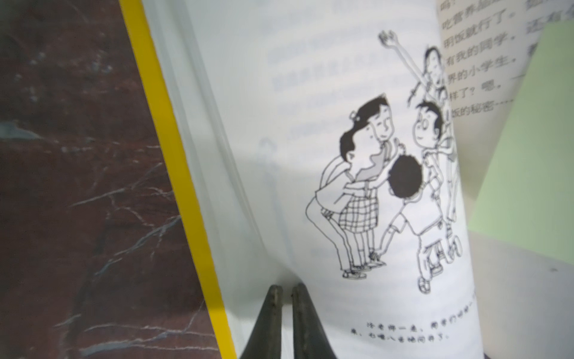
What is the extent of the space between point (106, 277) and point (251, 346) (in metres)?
0.086

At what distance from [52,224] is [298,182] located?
4.54 inches

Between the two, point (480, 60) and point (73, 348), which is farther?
point (73, 348)

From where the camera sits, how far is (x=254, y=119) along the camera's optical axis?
70 mm

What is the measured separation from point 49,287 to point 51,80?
0.292 ft

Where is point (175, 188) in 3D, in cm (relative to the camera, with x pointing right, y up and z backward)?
(-5.5, -0.4, -10.0)

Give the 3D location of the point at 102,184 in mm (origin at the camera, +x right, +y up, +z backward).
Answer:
(-87, -3, -95)

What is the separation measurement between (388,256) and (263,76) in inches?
2.89

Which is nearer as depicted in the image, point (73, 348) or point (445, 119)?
point (445, 119)

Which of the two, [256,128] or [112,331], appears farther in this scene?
[112,331]

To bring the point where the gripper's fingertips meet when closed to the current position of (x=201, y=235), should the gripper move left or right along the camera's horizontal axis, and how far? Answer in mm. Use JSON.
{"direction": "left", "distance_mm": 43}

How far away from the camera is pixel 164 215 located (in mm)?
101

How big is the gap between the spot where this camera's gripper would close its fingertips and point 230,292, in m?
0.029

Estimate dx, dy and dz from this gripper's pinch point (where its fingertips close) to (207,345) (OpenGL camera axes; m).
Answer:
(-0.044, -0.036, -0.016)

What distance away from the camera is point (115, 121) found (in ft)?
0.308

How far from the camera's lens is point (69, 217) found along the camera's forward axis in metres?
0.093

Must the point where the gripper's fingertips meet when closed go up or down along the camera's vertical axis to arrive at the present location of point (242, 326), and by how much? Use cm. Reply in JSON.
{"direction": "down", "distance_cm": 2.0}

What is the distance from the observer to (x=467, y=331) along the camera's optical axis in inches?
3.32

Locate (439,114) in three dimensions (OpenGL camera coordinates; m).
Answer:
(0.053, 0.021, -0.070)

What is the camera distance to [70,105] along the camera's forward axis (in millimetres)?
90

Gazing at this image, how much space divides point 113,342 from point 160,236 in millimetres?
56

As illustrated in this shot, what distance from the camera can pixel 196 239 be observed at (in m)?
0.102

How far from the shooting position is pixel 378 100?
0.064 m

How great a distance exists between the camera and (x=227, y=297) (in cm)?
10.1

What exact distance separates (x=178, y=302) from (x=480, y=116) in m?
0.162
